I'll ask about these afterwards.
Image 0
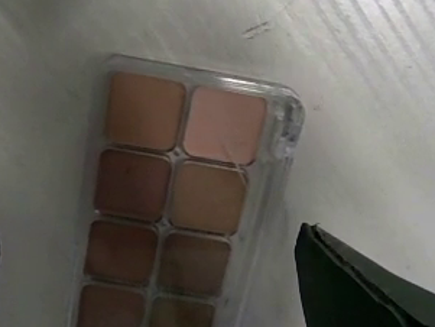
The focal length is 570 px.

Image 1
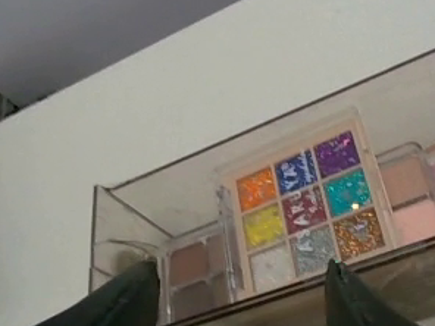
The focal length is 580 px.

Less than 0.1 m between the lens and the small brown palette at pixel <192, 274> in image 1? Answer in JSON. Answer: {"estimate": false}
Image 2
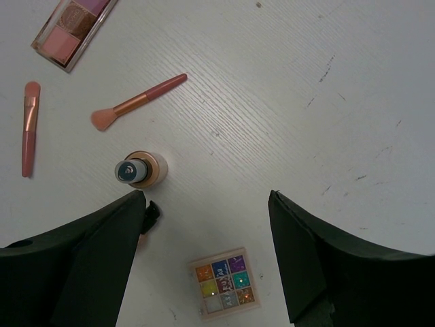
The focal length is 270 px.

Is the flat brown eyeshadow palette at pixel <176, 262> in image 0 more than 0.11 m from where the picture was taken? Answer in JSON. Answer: {"estimate": true}
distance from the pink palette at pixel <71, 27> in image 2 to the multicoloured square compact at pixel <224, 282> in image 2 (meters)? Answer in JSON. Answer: {"estimate_m": 0.338}
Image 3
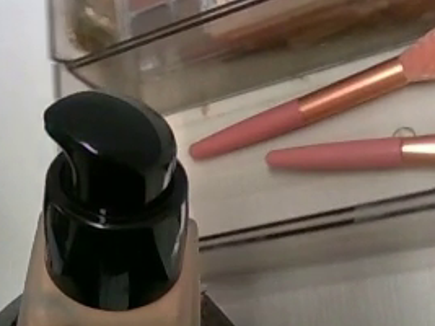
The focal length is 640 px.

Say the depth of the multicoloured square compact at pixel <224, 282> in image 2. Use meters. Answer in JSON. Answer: {"estimate_m": 0.306}
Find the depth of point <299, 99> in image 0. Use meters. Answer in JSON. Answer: {"estimate_m": 0.149}
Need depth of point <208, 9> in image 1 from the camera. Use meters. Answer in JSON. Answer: {"estimate_m": 0.453}
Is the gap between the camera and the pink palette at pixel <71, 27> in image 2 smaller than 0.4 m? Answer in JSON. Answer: {"estimate": true}
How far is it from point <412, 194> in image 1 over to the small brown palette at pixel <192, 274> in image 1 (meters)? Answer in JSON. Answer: {"estimate_m": 0.104}
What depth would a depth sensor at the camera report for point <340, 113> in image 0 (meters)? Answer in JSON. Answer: {"estimate_m": 0.151}
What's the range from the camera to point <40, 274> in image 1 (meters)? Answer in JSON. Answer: {"estimate_m": 0.364}
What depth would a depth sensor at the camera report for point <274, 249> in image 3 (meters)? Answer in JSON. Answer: {"estimate_m": 0.257}
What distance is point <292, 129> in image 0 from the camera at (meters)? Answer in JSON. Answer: {"estimate_m": 0.151}
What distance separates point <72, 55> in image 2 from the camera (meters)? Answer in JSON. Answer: {"estimate_m": 0.296}
